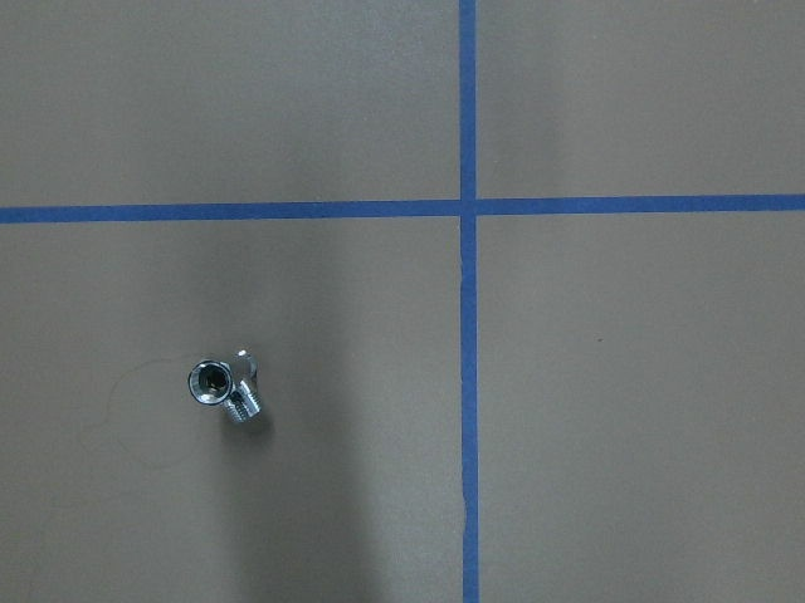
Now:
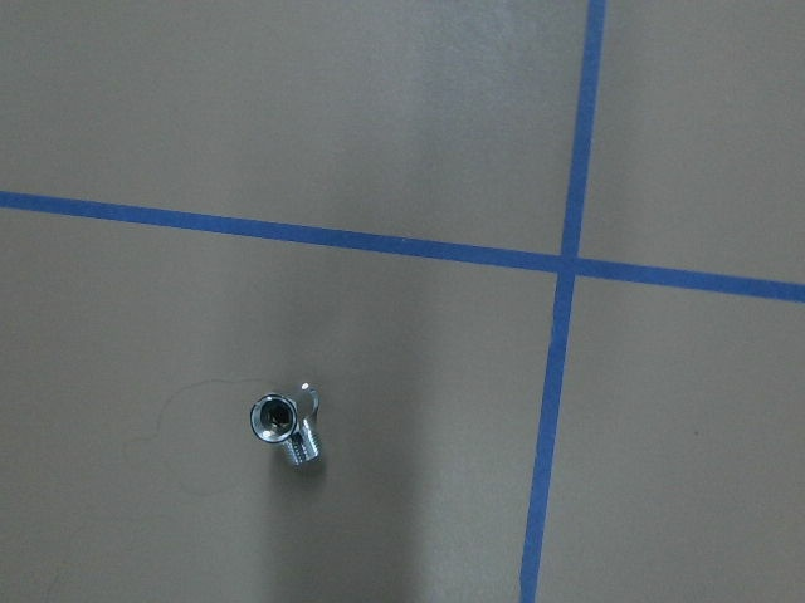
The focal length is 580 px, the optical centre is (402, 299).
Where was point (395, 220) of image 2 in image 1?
[304, 186]
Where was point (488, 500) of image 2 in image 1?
[425, 429]
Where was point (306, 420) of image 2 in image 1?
[243, 381]
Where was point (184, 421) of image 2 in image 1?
[132, 401]
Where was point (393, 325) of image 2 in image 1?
[316, 284]
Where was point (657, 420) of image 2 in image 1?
[563, 335]
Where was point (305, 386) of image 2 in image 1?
[241, 353]
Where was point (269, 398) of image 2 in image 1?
[203, 365]
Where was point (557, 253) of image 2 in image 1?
[457, 197]
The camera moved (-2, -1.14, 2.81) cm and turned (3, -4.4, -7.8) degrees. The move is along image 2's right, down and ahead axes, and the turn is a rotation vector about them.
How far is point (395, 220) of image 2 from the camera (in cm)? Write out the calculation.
In image 1: (304, 186)
Lens distortion: small
Corrected for the turn = (304, 186) rotated by (-3, 4.4, 7.8) degrees = (364, 209)
Disparity in x = 364 - 395 = -31 px
Pixels from centre = 364 - 402 = -38 px
Depth = (focal length * move right - pixels from centre * move ahead) / disparity = (580 * (-2) - (-38) * 2.81) / (-31) = (-1160 - (-106.78)) / (-31) = -1053.22 / (-31) = 34.0 cm
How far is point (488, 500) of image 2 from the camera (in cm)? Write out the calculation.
In image 1: (425, 429)
Lens distortion: small
Corrected for the turn = (425, 429) rotated by (-3, 4.4, 7.8) degrees = (450, 467)
Disparity in x = 450 - 488 = -38 px
Pixels from centre = 450 - 402 = 48 px
Depth = (focal length * move right - pixels from centre * move ahead) / disparity = (580 * (-2) - 48 * 2.81) / (-38) = (-1160 - 134.88) / (-38) = -1294.88 / (-38) = 34.1 cm
